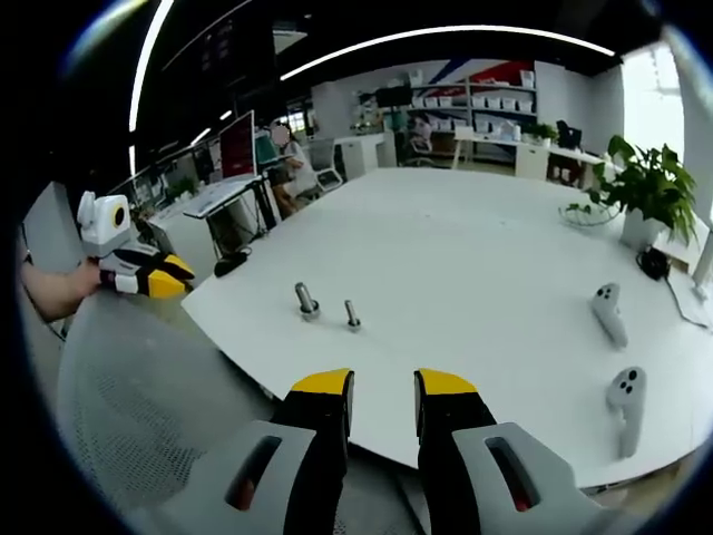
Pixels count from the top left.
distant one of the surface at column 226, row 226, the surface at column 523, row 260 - The surface at column 226, row 226.
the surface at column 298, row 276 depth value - 20.0in.
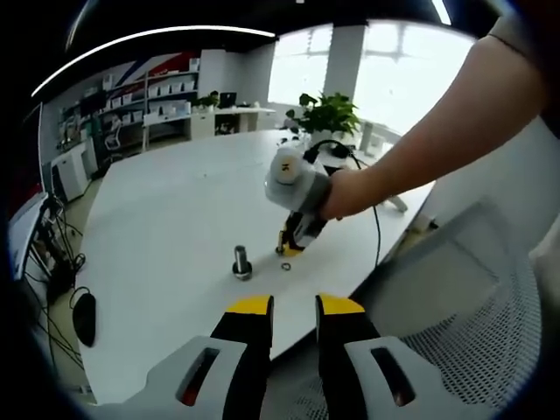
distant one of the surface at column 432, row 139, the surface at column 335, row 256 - The surface at column 335, row 256.
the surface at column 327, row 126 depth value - 36.3in.
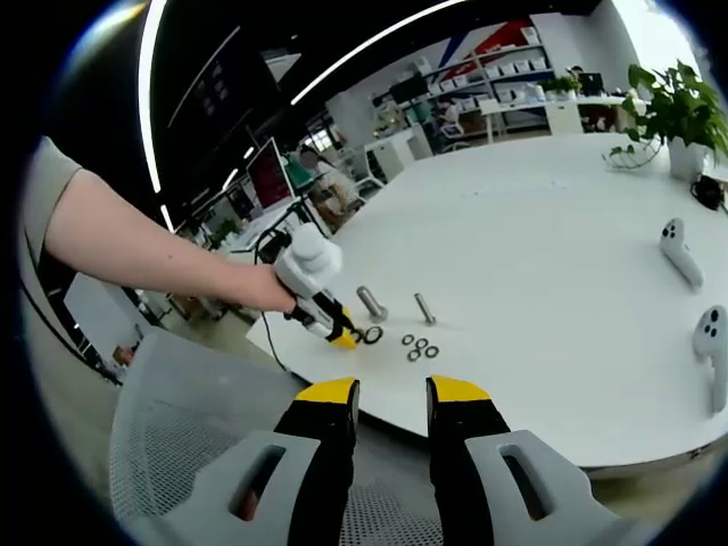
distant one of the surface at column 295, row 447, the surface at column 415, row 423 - The surface at column 415, row 423.
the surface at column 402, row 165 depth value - 134.4in.
